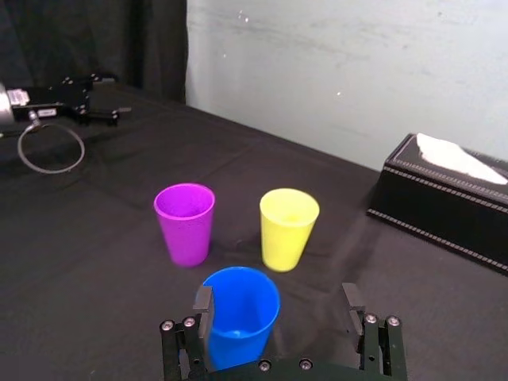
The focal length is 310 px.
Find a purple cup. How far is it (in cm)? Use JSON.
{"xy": [184, 205], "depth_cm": 37.2}
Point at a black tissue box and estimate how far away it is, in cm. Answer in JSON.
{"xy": [454, 209], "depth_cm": 38.9}
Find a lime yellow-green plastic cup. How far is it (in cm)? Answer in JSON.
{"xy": [290, 210], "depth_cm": 37.2}
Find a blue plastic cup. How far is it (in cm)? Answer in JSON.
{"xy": [246, 295], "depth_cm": 28.2}
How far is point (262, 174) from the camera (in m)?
0.55
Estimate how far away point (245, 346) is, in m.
0.23
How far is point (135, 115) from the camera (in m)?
0.73
